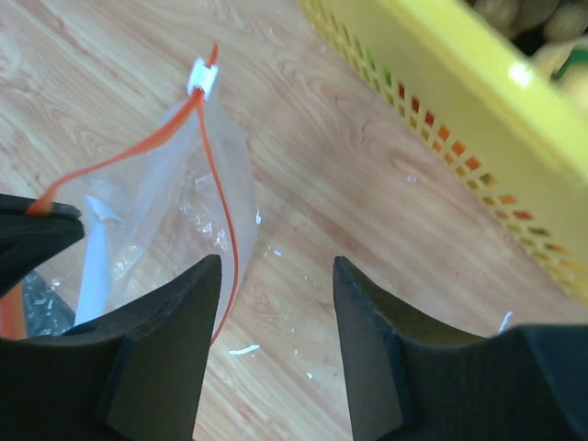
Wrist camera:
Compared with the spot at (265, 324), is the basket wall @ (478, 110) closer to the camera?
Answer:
Yes.
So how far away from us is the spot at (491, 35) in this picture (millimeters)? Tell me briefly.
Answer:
The depth of the spot at (491, 35) is 121 mm.
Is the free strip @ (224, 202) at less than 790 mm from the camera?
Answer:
Yes.
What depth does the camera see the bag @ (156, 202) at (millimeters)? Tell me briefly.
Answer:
In camera coordinates, the bag @ (156, 202) has a depth of 407 mm.
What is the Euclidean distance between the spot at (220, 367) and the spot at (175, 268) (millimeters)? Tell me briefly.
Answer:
The distance separating the spot at (220, 367) and the spot at (175, 268) is roughly 117 mm.
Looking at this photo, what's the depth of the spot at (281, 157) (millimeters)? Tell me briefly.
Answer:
The camera sees the spot at (281, 157) at a depth of 378 mm.
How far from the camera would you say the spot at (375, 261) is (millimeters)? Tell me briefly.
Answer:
From the lens, the spot at (375, 261) is about 350 mm away.
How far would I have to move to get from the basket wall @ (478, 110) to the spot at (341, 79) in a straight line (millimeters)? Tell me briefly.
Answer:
The distance separating the basket wall @ (478, 110) and the spot at (341, 79) is roughly 219 mm.
